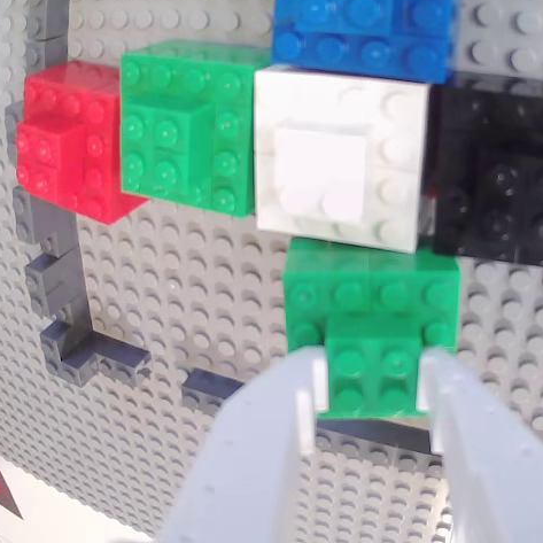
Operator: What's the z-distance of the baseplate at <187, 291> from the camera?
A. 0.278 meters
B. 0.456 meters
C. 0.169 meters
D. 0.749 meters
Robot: C. 0.169 meters
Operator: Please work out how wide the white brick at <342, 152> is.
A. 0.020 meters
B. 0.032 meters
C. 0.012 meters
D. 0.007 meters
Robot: B. 0.032 meters
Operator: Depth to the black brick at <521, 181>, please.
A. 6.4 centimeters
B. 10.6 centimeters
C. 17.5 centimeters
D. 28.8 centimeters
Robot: B. 10.6 centimeters
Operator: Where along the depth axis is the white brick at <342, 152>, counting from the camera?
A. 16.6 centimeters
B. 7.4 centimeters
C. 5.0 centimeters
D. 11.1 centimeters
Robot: D. 11.1 centimeters
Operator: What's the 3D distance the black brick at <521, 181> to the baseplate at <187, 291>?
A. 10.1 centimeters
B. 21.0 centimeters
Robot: A. 10.1 centimeters
